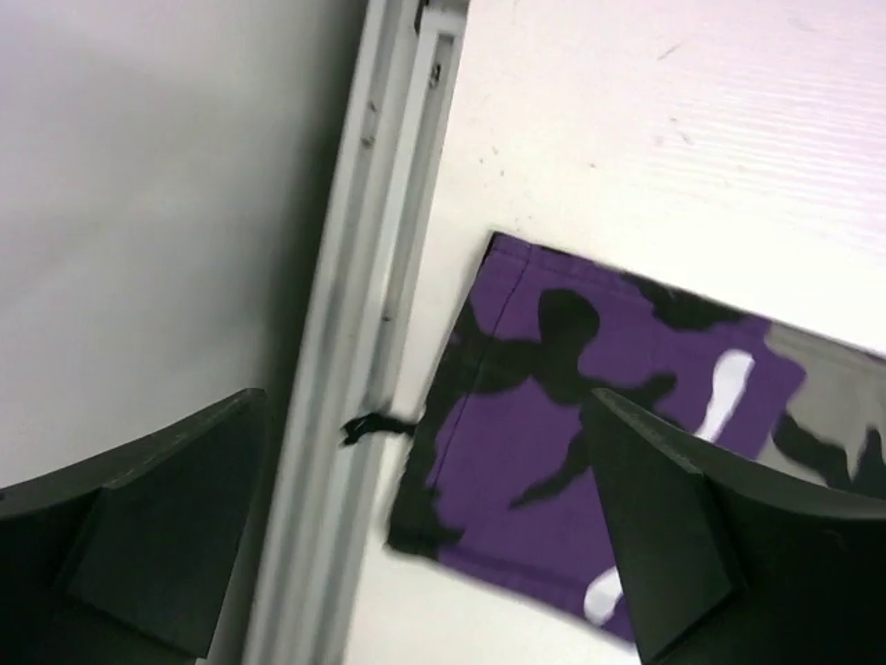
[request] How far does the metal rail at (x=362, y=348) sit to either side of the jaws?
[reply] Left by 0.041m.
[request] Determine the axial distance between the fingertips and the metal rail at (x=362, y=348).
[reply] 0.106m.
